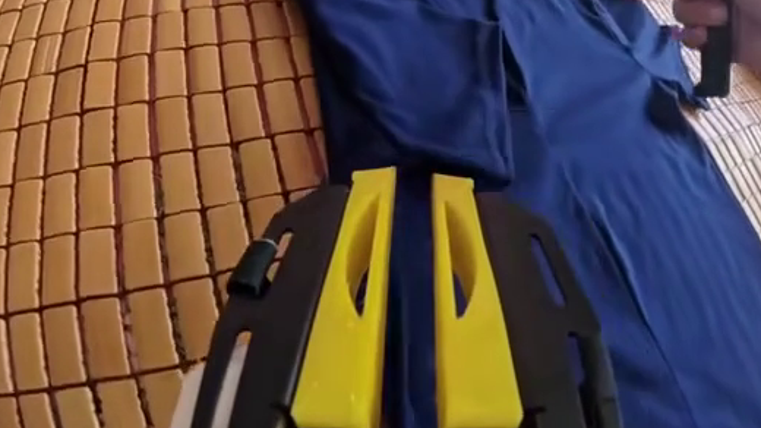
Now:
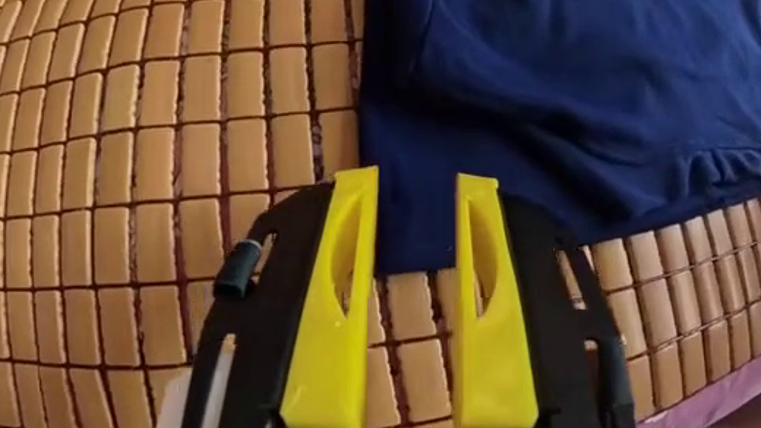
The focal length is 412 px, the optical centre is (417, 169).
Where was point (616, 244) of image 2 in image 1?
out of view
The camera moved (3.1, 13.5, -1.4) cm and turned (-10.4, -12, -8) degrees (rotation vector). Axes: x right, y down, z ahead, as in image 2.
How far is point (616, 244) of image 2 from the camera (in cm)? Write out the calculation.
Match in image 1: out of view, so can't triangulate
Depth: about 27.2 cm
